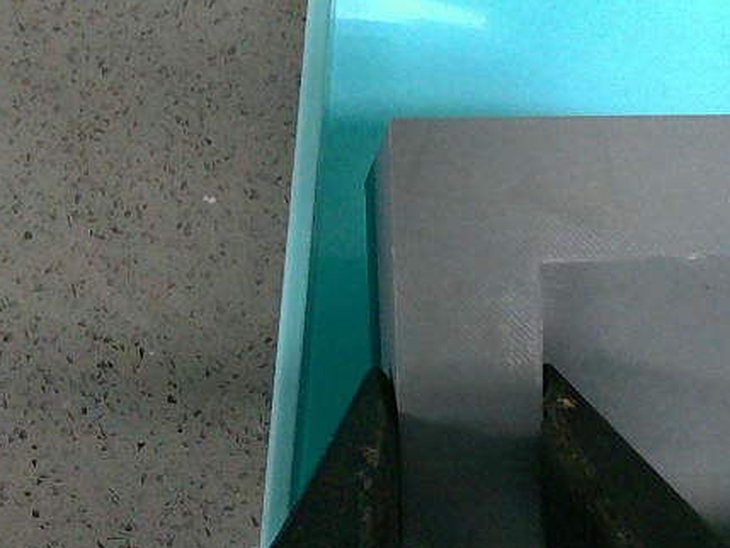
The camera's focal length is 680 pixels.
The range from the camera to pixel (521, 194) is 9.0 centimetres.
From the viewpoint of this photo, pixel (104, 356) is 20.3 centimetres away.
In this photo, of pixel (463, 324) and pixel (266, 169), the more distant one is pixel (266, 169).
Relative to the camera, pixel (159, 38) sits at a depth of 22.7 centimetres.
The distance from the camera to pixel (38, 257) is 20.7 centimetres.
Between pixel (38, 257) and pixel (521, 194), the distance is 16.7 centimetres.
